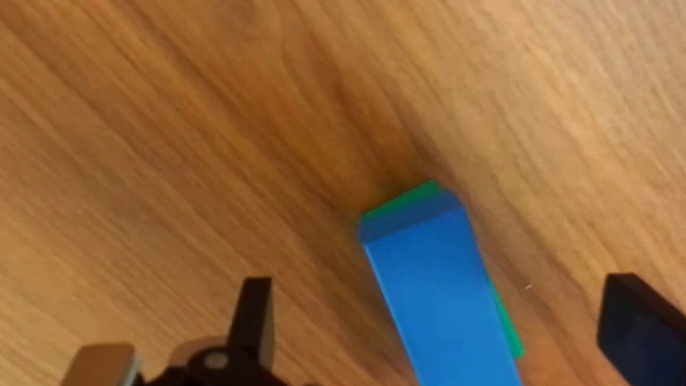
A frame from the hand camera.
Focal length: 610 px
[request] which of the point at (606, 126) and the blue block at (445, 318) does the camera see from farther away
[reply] The point at (606, 126).
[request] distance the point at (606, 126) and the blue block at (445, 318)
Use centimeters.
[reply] The distance is about 9.1 cm.
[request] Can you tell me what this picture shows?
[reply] A blue block lies on top of a mostly hidden green block on a wood-grain surface, with dark gripper fingers on either side.
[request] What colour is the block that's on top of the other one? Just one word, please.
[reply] Blue
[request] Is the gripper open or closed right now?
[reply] The gripper is open.
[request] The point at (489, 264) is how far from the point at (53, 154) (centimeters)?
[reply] About 15.2 cm.
